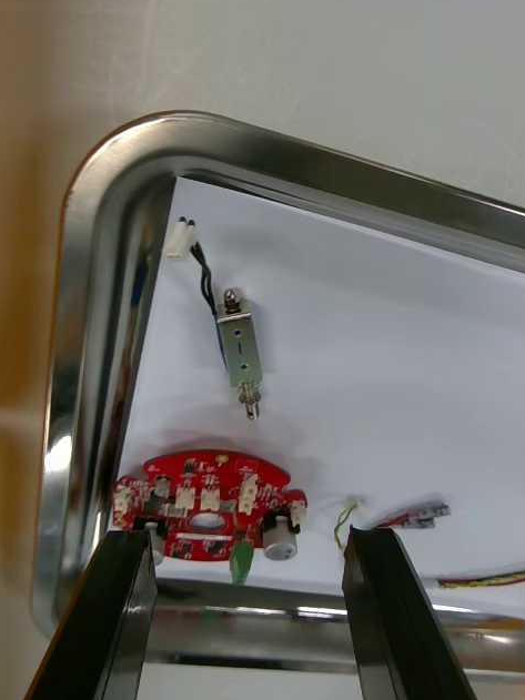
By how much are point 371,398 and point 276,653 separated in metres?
0.155

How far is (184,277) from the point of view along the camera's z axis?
0.166 meters

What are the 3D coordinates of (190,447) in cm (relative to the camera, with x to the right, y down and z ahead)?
(-3.4, 4.5, 20.4)

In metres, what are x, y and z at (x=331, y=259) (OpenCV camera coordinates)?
(0.027, -0.036, 0.170)

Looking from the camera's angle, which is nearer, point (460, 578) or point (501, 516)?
point (501, 516)

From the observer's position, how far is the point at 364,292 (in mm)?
178

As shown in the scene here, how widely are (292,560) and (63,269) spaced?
0.657 feet

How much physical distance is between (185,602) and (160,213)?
211 mm

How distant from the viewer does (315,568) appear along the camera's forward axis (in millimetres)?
253

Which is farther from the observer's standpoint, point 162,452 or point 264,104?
point 162,452

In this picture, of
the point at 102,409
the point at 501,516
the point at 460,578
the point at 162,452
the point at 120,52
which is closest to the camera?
the point at 120,52

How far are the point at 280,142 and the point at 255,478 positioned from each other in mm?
137

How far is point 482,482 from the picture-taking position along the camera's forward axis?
9.27 inches

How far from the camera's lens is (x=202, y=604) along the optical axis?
0.246 meters

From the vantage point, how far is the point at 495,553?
265mm

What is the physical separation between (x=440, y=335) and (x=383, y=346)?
2.6 cm

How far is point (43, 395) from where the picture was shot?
0.613ft

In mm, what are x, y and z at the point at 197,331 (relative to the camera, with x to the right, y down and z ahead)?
(-27, -8, 177)

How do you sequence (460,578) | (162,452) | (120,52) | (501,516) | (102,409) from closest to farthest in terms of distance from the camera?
(120,52)
(102,409)
(162,452)
(501,516)
(460,578)

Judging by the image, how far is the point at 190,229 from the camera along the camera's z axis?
15.7 cm

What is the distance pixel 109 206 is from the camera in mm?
128

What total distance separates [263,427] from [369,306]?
0.073m

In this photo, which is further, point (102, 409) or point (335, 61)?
point (102, 409)
